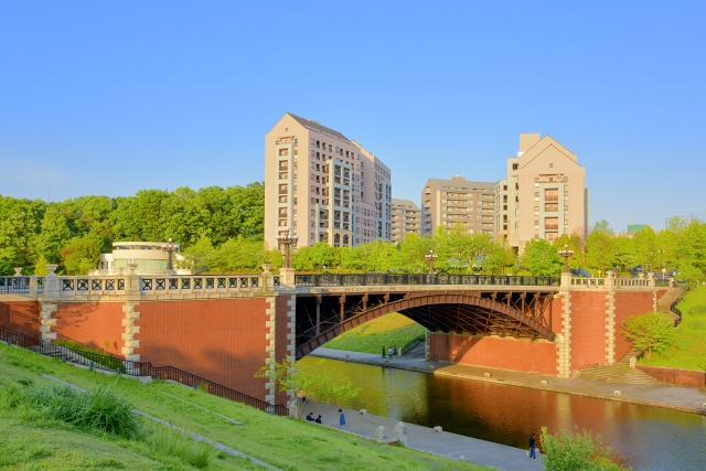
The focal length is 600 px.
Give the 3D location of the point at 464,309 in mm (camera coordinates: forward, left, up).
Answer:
(49781, -9251, -6106)

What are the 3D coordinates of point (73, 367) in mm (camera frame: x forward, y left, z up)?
(20797, 9652, -4569)

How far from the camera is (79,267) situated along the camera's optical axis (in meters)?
73.9

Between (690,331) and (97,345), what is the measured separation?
48373mm

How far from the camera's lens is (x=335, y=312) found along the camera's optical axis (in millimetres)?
35844

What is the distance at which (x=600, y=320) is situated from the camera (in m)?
50.9

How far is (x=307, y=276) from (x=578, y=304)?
93.8ft

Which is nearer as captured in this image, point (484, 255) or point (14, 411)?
point (14, 411)

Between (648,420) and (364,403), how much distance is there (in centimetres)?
1776

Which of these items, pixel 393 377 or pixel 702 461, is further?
pixel 393 377

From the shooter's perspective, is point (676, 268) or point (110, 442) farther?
point (676, 268)

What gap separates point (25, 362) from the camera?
18406 mm

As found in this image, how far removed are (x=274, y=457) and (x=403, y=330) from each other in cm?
5340

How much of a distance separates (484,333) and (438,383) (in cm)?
851

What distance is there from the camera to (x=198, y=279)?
27.1 meters

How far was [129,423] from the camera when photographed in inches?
442

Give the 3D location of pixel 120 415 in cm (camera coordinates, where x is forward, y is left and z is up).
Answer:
(1118, 431, -334)

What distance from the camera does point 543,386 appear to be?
45.9 metres

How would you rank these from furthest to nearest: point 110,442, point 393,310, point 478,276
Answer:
point 478,276 → point 393,310 → point 110,442

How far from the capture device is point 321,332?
3381cm

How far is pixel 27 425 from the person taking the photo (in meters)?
10.1

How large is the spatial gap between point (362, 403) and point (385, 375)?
34.7 feet

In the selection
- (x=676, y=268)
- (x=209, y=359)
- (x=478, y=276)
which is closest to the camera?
(x=209, y=359)
